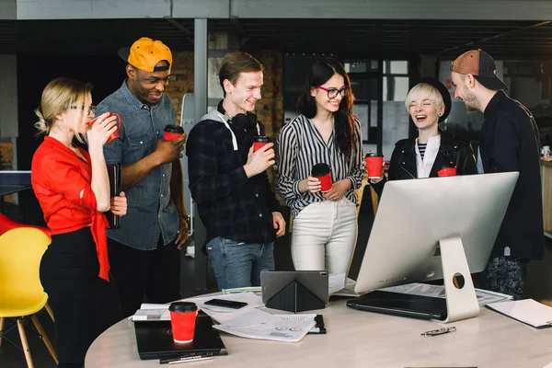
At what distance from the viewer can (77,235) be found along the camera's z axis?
255cm

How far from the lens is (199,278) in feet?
18.9

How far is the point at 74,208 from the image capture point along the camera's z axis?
100.0 inches

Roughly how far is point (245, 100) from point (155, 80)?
425mm

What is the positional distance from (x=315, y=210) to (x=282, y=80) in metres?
8.38

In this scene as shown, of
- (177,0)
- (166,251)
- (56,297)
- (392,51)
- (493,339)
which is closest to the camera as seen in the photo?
(493,339)

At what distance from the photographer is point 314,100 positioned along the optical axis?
10.4 feet

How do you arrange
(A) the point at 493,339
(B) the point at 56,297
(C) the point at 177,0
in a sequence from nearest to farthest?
1. (A) the point at 493,339
2. (B) the point at 56,297
3. (C) the point at 177,0

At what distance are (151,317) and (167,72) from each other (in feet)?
4.26

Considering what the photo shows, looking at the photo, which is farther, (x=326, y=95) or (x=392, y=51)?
(x=392, y=51)

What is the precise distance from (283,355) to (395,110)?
1018 cm

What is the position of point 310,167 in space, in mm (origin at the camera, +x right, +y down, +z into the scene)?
(170, -79, 3207)

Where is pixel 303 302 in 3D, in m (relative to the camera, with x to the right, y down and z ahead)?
(0.10, 0.42, 2.29)

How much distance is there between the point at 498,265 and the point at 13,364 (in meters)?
2.88

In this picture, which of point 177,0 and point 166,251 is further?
point 177,0

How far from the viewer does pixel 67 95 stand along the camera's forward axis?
2.60 m

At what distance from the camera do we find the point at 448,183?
207cm

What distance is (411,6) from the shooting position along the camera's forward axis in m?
5.87

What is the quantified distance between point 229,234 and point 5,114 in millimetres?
10750

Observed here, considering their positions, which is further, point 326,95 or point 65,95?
point 326,95

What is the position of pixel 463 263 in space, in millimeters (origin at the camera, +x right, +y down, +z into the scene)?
(635, 270, 2205)

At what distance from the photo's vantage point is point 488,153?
9.41 ft

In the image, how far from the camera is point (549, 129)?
38.0 ft
